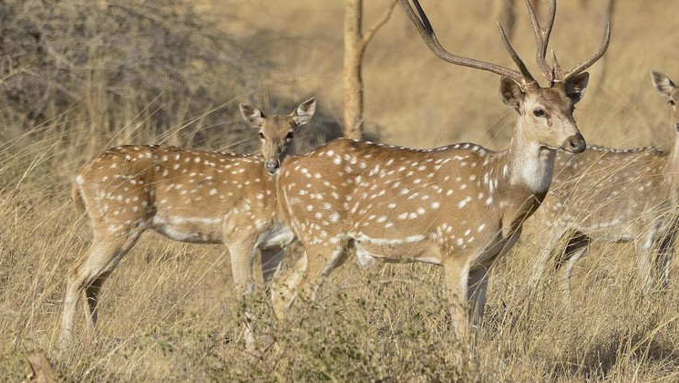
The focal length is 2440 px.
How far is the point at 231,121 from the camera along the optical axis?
68.8 feet

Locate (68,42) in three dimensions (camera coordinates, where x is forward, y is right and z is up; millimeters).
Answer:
(20530, -2274, 1252)

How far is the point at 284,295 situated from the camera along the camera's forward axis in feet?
40.3

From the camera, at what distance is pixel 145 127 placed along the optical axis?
67.8 feet

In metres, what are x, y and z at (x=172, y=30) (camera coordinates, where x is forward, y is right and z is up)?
(21.67, -1.48, 1.43)

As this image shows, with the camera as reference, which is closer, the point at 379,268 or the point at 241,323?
the point at 241,323

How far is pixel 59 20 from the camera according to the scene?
2098cm

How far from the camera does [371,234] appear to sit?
1299cm

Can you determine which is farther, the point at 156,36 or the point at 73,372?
the point at 156,36

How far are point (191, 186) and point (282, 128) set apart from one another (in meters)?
1.12

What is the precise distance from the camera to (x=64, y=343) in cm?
1126

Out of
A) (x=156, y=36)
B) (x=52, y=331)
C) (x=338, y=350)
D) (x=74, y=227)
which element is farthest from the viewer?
(x=156, y=36)

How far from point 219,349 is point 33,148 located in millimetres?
7692

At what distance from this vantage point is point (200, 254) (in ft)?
52.1

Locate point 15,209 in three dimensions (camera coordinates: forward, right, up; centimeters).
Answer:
(1498, -198, -11)

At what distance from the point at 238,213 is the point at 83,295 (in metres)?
1.16

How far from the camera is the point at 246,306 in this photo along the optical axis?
33.1ft

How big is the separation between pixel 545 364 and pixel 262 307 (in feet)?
5.76

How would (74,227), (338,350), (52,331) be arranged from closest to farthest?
(338,350)
(52,331)
(74,227)

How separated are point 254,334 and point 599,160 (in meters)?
6.23

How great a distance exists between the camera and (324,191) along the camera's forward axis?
43.8 ft

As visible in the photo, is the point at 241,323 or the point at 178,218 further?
the point at 178,218

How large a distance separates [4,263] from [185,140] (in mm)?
6562
